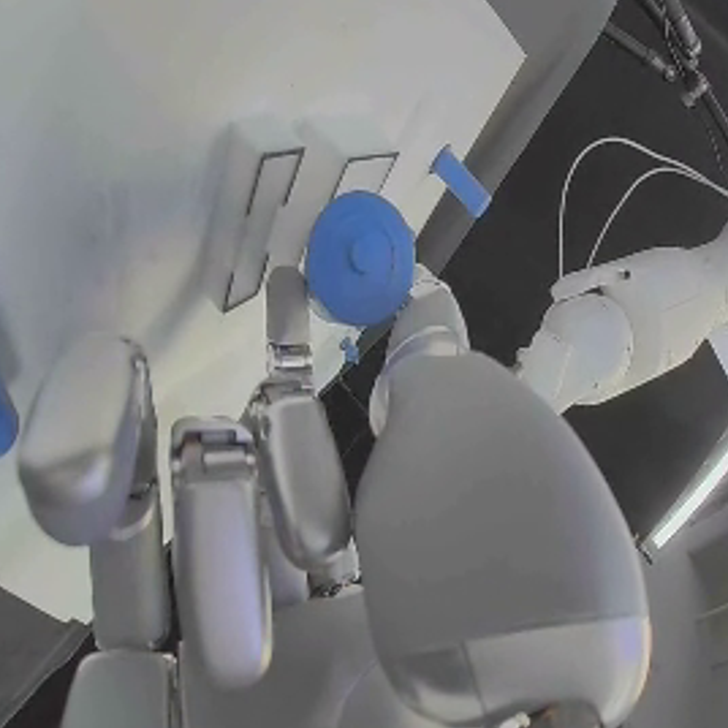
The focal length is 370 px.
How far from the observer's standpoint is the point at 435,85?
0.543 ft

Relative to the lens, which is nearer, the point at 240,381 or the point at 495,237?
the point at 240,381

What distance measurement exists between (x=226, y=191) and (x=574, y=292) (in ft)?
1.128

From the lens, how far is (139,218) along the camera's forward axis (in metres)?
0.082

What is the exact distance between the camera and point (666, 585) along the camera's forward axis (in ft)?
6.105

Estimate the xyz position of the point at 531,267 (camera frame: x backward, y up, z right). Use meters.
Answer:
(-0.709, 0.163, 0.348)

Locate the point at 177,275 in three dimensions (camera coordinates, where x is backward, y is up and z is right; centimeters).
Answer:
(-10.8, 2.3, -6.0)

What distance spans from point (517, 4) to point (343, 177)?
0.542ft

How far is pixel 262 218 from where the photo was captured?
4.33 inches

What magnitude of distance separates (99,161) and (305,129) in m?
0.067

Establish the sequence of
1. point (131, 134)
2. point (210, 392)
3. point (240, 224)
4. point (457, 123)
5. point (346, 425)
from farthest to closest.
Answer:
point (346, 425), point (457, 123), point (210, 392), point (240, 224), point (131, 134)

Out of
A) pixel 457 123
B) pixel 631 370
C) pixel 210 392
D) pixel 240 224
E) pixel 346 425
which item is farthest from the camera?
pixel 346 425

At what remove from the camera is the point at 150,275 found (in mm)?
97

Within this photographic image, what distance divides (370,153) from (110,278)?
91 mm

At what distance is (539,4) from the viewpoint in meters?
0.192

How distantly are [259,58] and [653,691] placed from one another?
8.510 feet

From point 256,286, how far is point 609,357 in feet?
0.980

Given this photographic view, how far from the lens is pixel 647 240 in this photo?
57.8cm

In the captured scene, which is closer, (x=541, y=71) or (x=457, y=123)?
(x=457, y=123)

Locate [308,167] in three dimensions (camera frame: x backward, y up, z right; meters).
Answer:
(-0.112, 0.051, -0.018)

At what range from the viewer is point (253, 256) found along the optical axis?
120 mm

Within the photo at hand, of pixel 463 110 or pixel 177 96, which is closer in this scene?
pixel 177 96

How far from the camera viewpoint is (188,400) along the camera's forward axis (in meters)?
0.166
